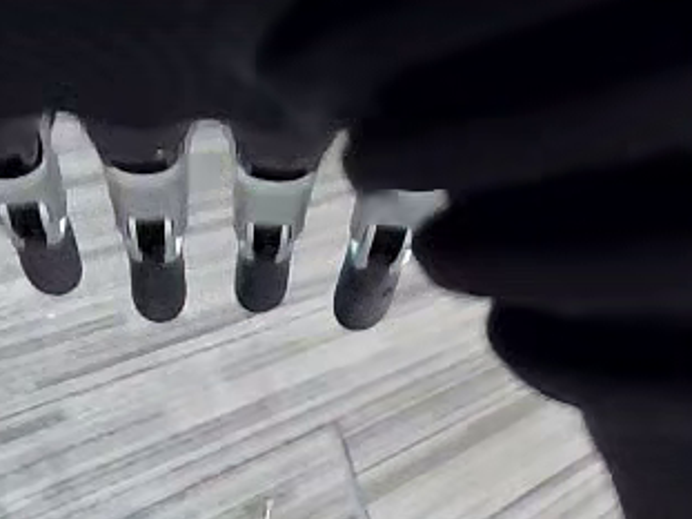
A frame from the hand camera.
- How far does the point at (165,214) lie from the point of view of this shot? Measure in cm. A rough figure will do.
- 15 centimeters
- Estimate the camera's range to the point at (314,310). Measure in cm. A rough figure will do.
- 74 centimeters
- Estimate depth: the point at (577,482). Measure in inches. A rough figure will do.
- 38 inches
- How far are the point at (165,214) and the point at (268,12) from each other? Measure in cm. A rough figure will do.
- 7 centimeters
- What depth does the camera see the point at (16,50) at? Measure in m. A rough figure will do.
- 0.09 meters
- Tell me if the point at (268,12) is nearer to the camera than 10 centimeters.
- yep
